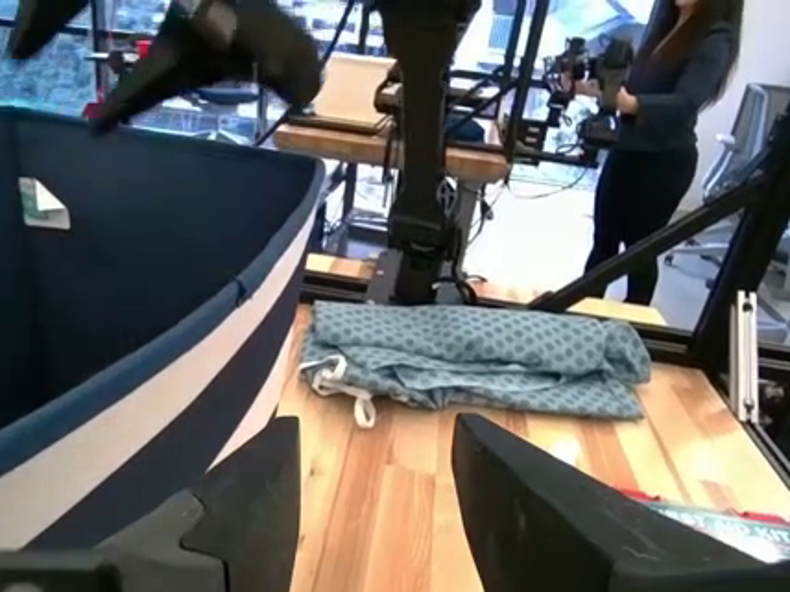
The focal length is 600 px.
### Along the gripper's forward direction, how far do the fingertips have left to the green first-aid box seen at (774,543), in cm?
About 24.0 cm, forward only.

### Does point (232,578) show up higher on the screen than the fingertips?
No.

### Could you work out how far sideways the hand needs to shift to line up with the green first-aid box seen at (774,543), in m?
It's 0.296 m to the right.

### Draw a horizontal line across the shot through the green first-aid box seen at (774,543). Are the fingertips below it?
No.

